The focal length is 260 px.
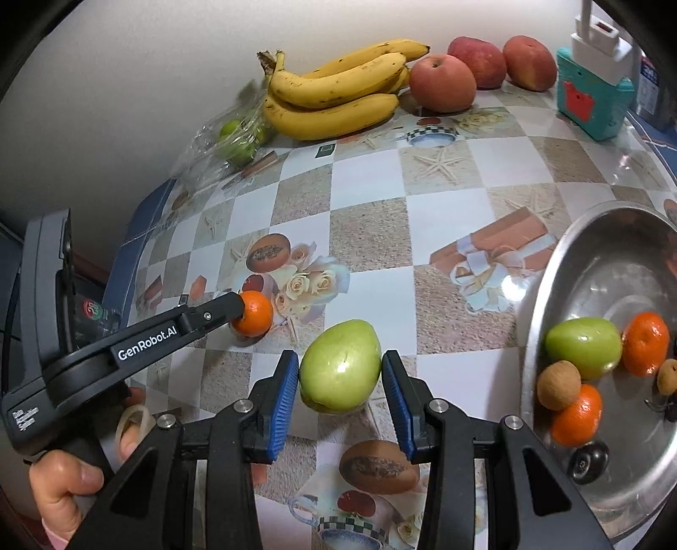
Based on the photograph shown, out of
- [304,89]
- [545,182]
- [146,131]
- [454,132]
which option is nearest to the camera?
[545,182]

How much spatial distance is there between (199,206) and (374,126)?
0.272 metres

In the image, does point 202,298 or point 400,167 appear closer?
point 400,167

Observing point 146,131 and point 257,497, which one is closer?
point 257,497

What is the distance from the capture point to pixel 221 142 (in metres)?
0.286

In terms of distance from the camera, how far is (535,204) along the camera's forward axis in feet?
0.488

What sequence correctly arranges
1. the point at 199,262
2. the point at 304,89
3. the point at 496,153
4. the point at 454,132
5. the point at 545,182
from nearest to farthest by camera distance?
the point at 545,182 < the point at 496,153 < the point at 454,132 < the point at 304,89 < the point at 199,262

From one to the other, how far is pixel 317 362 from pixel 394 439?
84 mm

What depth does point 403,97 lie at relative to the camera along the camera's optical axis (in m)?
0.251

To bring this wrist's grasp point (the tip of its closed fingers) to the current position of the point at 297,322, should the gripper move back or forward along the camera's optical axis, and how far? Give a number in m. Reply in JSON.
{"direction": "forward", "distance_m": 0.072}

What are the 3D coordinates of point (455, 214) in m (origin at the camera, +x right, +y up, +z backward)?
(0.090, 0.058, -0.176)

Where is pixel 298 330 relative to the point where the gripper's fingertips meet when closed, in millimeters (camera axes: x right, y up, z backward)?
(-31, 6, -70)

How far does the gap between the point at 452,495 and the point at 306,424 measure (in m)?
0.147

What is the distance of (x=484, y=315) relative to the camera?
146 millimetres

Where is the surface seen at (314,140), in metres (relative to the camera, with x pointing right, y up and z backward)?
(-0.028, 0.187, -0.283)

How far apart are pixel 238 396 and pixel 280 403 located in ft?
0.485

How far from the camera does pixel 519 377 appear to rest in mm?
124

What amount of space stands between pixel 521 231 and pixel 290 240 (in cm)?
19.6

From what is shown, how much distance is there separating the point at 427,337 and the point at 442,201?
0.106 meters

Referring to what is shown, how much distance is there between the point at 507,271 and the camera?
0.147 m

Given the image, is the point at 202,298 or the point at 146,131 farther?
the point at 146,131

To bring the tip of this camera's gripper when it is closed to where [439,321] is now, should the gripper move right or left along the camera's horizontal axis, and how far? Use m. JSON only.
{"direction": "right", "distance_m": 0.065}

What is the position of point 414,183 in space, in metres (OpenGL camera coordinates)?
(0.065, 0.090, -0.198)

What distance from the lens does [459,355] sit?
14.5 cm

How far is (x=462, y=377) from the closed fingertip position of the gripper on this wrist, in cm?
7.8

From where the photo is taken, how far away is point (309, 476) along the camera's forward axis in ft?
0.502

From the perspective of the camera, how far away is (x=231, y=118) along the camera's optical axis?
1.148ft
